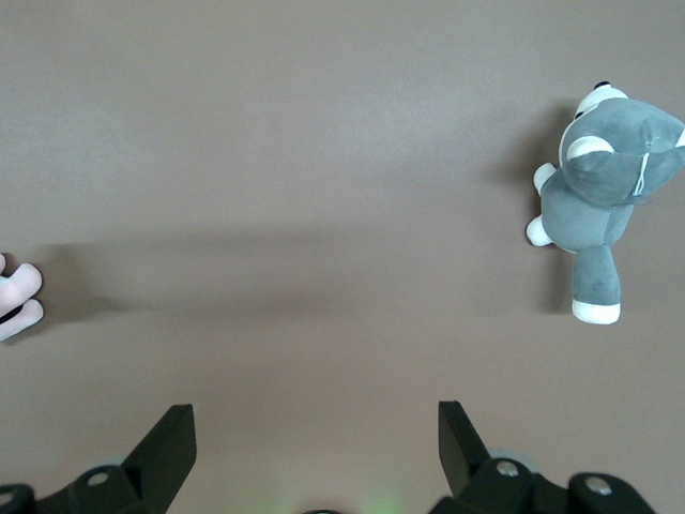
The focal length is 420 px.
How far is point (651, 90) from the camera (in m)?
0.540
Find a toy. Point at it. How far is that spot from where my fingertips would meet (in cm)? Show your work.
Where the fingertips would meet: pixel (317, 409), depth ≈ 16.4 cm
Toy: pixel (19, 311), depth ≈ 58.6 cm
Forward = object depth - fingertip depth = 58.6 - 16.4 = 42.2 cm
Right of the fingertips ≈ -45.4 cm
Down from the fingertips ≈ 1.5 cm
Straight-line distance = √(forward² + right² + down²) = √(42.2² + (-45.4)² + 1.5²) = 62.0 cm
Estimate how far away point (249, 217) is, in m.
0.587
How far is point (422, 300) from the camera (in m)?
0.607
